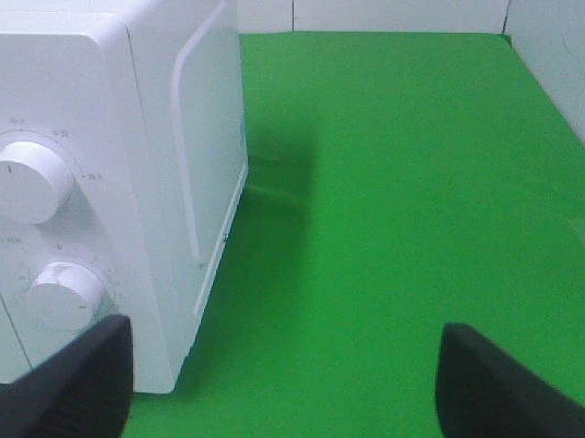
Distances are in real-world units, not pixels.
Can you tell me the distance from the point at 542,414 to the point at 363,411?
0.297m

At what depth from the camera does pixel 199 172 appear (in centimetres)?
38.2

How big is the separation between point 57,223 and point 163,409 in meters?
0.155

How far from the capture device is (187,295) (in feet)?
1.219

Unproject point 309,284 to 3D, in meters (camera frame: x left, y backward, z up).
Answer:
(-0.014, -0.464, -0.056)

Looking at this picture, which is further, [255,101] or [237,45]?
[255,101]

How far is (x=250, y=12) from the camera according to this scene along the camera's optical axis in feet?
3.054

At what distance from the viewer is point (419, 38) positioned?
0.987m

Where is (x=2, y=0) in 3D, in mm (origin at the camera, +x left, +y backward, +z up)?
(142, -269, 107)

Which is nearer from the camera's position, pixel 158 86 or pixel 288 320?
pixel 158 86

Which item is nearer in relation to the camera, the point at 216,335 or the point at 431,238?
the point at 216,335

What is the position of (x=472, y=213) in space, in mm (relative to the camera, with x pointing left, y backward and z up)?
(-180, -548, 6)

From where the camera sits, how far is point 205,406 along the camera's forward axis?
1.205 feet

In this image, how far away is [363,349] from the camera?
0.407 meters

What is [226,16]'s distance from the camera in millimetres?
437

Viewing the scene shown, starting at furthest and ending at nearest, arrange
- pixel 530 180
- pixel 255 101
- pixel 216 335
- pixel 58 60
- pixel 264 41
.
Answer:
1. pixel 264 41
2. pixel 255 101
3. pixel 530 180
4. pixel 216 335
5. pixel 58 60

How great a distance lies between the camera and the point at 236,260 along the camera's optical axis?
49.2 centimetres

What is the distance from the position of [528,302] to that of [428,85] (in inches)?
17.73

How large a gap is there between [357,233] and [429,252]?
0.225ft

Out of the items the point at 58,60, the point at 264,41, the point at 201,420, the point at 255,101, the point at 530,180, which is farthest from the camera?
the point at 264,41

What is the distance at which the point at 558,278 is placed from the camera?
47.0cm

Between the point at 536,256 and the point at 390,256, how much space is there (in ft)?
0.428

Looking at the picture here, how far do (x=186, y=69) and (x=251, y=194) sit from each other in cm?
25.4
